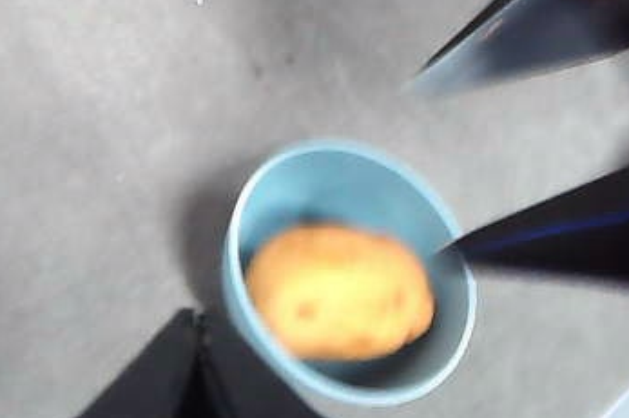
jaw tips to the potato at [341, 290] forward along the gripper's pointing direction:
8.3 inches
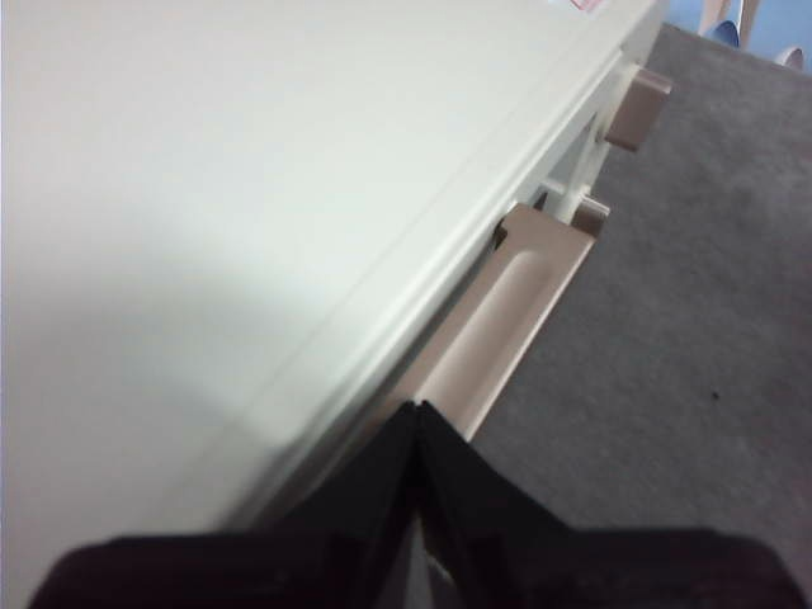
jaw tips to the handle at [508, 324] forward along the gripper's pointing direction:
1.4 inches
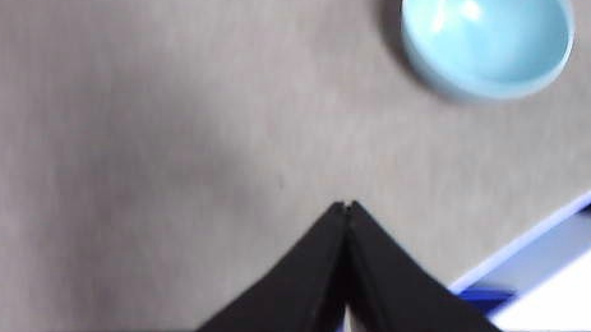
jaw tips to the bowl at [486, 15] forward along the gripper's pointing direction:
13.1 inches
